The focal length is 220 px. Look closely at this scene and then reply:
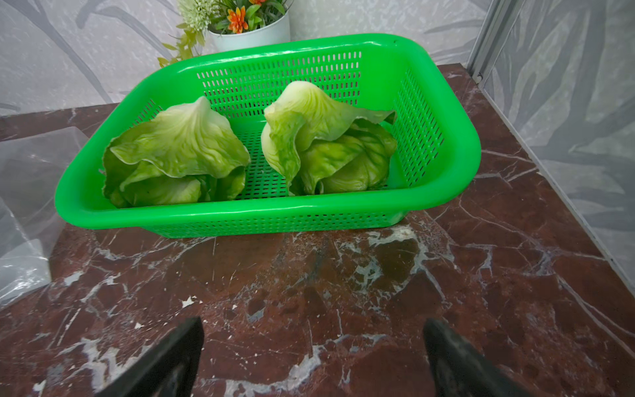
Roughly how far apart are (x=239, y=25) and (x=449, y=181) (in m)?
0.336

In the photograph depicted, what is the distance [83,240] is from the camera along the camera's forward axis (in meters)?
0.294

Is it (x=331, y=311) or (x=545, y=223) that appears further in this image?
(x=545, y=223)

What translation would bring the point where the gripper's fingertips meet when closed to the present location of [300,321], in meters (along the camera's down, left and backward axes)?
(0.056, 0.010, -0.114)

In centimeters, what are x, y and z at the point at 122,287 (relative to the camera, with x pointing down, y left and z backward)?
(9.1, 21.2, -25.1)

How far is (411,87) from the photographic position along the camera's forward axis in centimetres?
26.1

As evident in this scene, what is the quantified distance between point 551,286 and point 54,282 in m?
0.527

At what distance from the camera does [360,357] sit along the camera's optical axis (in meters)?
0.189

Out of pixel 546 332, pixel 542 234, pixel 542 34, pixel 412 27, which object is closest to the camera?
pixel 546 332

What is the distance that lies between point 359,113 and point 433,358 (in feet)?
0.613

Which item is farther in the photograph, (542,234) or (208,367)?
(542,234)

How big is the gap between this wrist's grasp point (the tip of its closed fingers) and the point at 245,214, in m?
0.096

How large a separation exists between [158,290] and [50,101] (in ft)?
2.089

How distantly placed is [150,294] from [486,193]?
39.2 cm

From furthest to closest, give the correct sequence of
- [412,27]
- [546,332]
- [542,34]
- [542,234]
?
[412,27]
[542,34]
[542,234]
[546,332]

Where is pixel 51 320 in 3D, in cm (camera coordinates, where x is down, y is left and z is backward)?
(12.0, 27.8, -23.9)

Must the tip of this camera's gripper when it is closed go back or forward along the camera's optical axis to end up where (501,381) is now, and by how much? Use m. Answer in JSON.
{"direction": "back", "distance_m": 0.034}

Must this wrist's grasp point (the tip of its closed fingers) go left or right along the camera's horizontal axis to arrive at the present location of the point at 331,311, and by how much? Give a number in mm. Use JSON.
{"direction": "right", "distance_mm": 19}

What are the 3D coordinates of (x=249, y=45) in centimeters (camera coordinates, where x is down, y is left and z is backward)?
(-20.9, 8.8, -32.3)

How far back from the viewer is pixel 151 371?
67mm

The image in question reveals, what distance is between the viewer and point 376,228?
252mm

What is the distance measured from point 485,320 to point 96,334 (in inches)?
14.62

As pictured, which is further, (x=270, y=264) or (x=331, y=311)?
(x=270, y=264)

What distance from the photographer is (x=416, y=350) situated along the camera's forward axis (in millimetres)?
186

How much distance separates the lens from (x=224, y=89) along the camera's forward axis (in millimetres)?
349

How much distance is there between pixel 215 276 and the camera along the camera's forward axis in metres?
0.245

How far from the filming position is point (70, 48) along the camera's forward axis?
1.478 feet
